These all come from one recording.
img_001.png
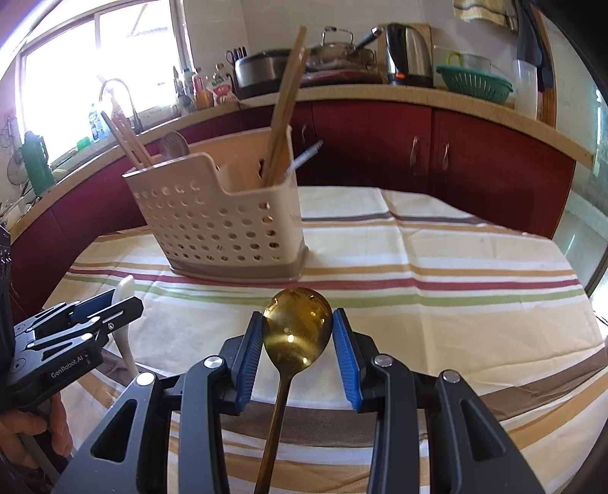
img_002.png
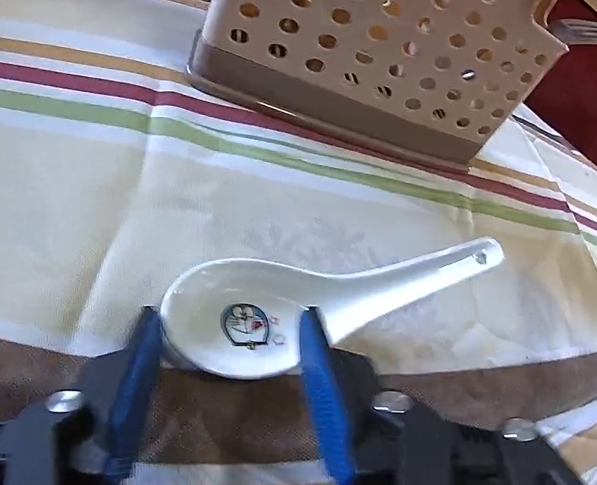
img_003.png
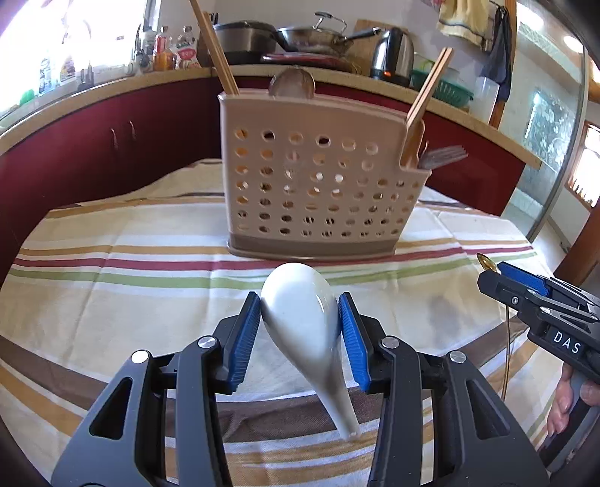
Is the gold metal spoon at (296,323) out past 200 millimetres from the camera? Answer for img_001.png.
no
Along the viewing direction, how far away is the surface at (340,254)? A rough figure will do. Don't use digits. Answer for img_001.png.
two hundred sixty-seven millimetres
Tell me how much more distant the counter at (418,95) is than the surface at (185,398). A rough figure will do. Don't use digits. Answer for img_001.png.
three hundred seven millimetres
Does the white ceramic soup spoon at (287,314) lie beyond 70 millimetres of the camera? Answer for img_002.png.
yes
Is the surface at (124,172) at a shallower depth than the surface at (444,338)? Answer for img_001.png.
no
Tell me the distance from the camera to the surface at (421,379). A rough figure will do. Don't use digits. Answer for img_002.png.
one hundred fifty-nine millimetres
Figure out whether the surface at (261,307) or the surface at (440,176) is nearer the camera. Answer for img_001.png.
the surface at (261,307)
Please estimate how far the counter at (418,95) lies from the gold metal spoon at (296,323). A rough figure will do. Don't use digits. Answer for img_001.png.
five hundred thirty-seven millimetres
